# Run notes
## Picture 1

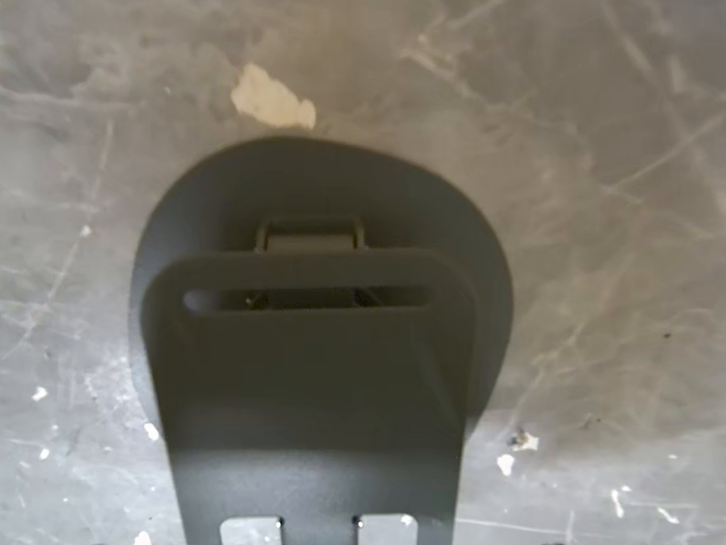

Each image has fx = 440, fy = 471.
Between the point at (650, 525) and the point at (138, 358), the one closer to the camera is the point at (138, 358).
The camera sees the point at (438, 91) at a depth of 85 millimetres.
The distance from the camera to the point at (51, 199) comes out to 84 millimetres.
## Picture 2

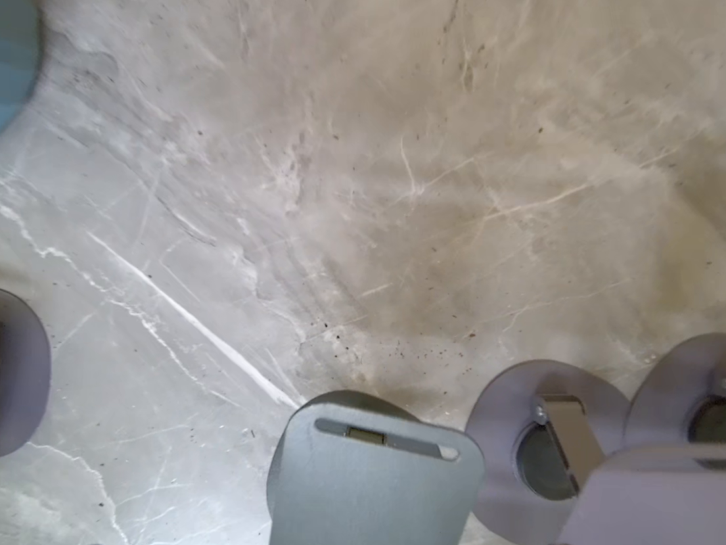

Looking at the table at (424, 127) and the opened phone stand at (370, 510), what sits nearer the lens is the opened phone stand.
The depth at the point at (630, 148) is 227 millimetres.
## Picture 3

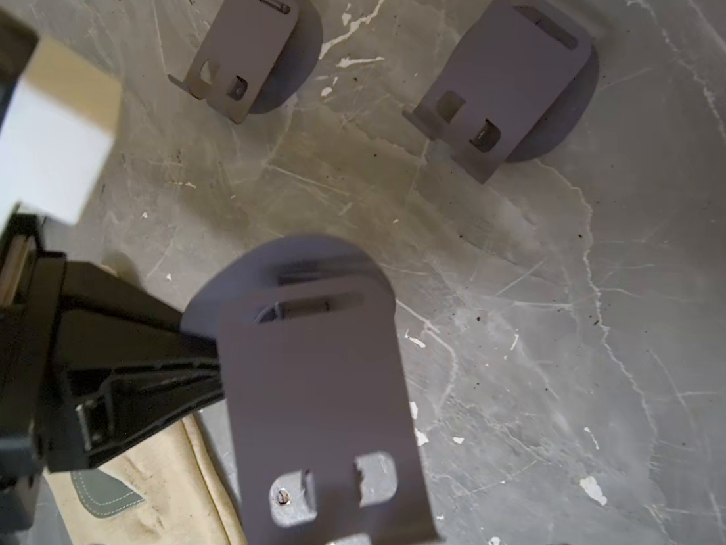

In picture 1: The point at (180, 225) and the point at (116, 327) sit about 28 millimetres from each other.
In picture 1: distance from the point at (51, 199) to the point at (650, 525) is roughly 162 millimetres
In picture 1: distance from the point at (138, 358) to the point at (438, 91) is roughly 81 millimetres
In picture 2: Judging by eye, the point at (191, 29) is 221 millimetres from the camera.
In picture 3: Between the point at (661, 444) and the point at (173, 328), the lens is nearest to the point at (173, 328).
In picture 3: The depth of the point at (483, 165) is 263 millimetres.
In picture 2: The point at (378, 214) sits 220 millimetres from the camera.
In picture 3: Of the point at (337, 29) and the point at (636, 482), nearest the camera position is the point at (636, 482).
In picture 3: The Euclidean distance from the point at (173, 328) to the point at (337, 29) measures 241 millimetres.
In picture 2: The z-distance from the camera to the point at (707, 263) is 225 millimetres.
